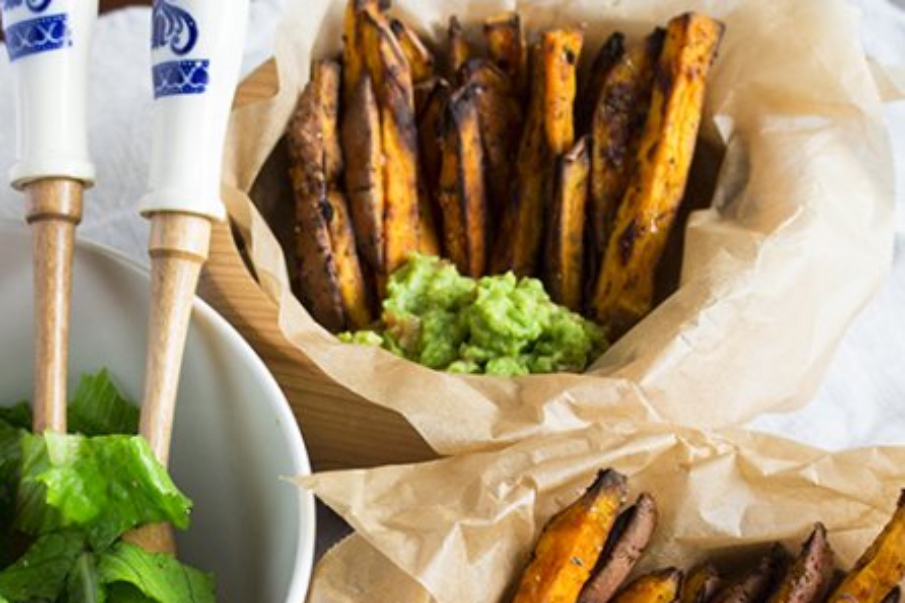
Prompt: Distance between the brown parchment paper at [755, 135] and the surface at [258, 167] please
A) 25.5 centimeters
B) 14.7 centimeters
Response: B

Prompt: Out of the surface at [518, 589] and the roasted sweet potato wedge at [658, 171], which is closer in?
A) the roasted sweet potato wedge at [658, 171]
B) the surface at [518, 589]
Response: B

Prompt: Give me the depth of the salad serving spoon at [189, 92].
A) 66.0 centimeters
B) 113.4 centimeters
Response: A

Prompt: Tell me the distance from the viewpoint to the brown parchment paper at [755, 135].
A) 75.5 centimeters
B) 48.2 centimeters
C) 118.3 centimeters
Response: A

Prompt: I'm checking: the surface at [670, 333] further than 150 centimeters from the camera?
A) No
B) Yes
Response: A

